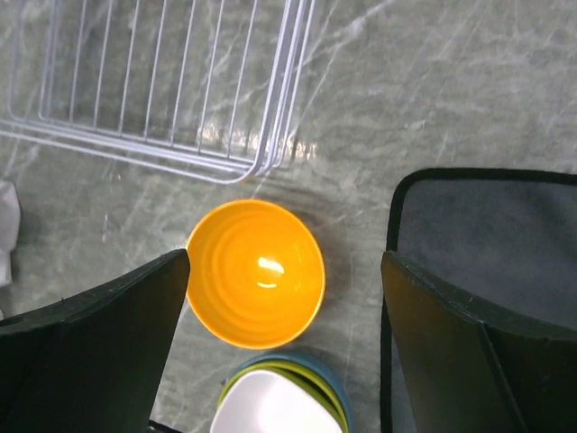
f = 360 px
Nearer to the end effector: the orange bowl at <255, 292> or the white cloth at <9, 198>? Tell me briefly.
Answer: Closest is the orange bowl.
What's the fingertip-to-target distance if the target is the blue bowl at <301, 358>, in inches? Tell me briefly.
Answer: Around 7.2 in, I'd say.
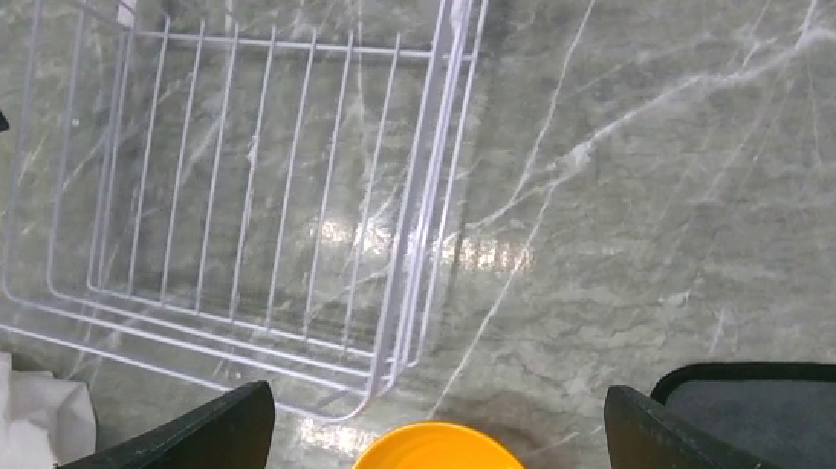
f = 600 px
What's the fingertip-to-target distance if the target is the white cloth at <25, 425>, in inches? Tell me briefly.
Answer: Around 16.9 in, I'd say.
